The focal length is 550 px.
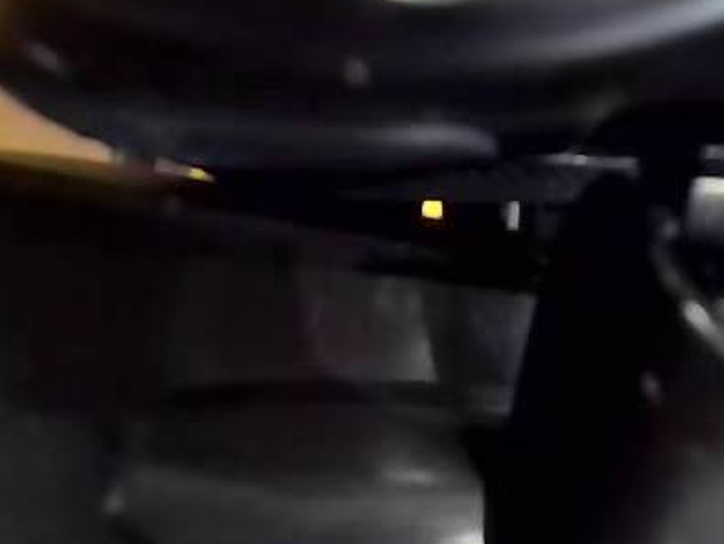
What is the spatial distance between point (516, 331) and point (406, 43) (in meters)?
0.063

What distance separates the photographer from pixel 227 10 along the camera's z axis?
0.135 ft

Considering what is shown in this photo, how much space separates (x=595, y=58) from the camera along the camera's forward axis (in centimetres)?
3.9

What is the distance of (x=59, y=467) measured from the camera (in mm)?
127

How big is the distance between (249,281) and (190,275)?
0.45 inches

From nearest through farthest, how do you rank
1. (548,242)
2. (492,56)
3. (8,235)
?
(492,56) < (548,242) < (8,235)

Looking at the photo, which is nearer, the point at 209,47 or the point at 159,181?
the point at 209,47

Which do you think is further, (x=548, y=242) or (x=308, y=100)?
(x=548, y=242)

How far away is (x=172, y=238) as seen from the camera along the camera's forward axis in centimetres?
10.8

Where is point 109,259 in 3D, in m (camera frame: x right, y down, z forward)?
(-0.047, -0.002, 0.112)

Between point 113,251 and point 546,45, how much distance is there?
0.309ft

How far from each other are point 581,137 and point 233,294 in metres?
0.077

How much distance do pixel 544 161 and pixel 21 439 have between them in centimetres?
12.7

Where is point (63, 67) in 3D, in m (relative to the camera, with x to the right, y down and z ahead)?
(-0.024, -0.017, 0.050)

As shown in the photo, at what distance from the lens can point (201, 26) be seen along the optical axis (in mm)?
43

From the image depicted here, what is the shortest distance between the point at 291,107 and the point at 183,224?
55mm

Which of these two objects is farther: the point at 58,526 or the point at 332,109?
the point at 58,526

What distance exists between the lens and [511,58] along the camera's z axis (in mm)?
39

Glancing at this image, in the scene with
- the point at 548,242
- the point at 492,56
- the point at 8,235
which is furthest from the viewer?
the point at 8,235

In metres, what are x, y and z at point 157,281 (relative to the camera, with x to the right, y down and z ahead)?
(-0.038, 0.002, 0.111)

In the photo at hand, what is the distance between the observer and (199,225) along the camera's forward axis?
3.81 inches

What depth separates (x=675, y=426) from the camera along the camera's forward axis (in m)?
0.040

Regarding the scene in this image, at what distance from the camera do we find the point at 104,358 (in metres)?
0.118
